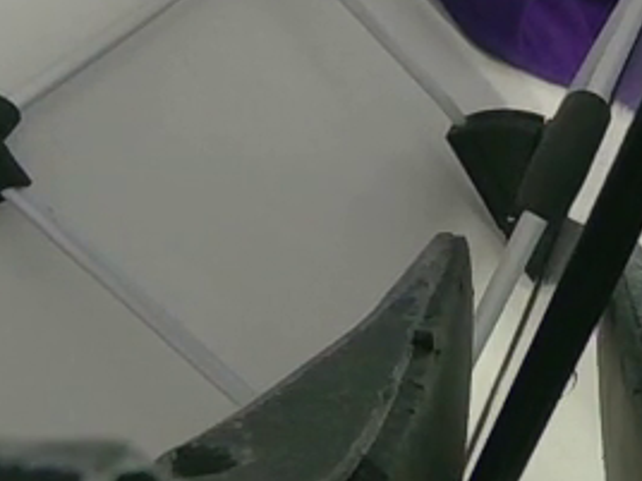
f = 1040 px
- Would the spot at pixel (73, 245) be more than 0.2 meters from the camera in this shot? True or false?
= True
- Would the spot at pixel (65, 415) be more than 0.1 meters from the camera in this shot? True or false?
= True
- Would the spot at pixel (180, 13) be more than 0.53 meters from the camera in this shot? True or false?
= False
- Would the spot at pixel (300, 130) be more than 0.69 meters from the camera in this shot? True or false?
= False
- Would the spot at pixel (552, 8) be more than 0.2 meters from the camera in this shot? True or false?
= True
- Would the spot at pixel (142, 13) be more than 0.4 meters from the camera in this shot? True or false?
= False
